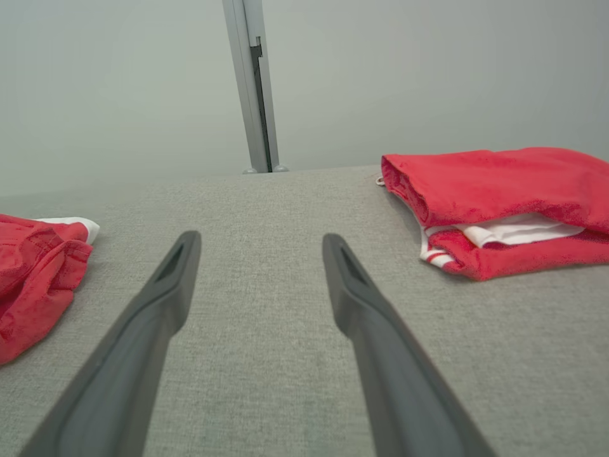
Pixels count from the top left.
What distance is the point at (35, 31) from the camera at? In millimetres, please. 533 millimetres
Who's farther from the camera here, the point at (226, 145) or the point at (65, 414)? the point at (226, 145)
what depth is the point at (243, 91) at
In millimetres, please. 607 millimetres
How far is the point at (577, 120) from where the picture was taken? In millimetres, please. 628 millimetres
